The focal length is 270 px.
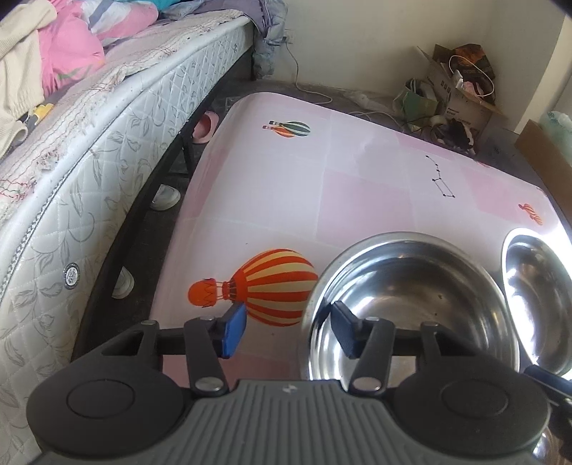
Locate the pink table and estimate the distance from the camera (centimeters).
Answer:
(357,186), 26.5 centimeters

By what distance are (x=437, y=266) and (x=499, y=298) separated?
5.6 centimetres

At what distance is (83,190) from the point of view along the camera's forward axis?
0.323 m

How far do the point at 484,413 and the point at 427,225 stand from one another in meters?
0.237

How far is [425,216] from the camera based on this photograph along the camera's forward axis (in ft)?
0.838

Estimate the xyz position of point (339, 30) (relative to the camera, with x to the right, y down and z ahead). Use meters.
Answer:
(0.280, -1.177, 1.100)

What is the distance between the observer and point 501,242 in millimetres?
248

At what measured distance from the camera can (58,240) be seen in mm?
280

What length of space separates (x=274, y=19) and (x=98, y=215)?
1.105 meters

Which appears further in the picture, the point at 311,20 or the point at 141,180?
the point at 311,20

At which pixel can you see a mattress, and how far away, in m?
[107,161], 0.369 m

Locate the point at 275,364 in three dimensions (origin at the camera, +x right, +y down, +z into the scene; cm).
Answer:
(-0.9, 7.8, 16.1)

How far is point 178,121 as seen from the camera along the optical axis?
613 mm

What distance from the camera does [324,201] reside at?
0.245m

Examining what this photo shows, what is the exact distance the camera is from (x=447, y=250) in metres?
0.162

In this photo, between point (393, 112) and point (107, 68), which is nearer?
point (107, 68)

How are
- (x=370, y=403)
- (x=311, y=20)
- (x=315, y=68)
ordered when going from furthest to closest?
(x=315, y=68) > (x=311, y=20) > (x=370, y=403)

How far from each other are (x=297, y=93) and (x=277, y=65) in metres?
0.239

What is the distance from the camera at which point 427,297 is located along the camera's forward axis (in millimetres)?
174
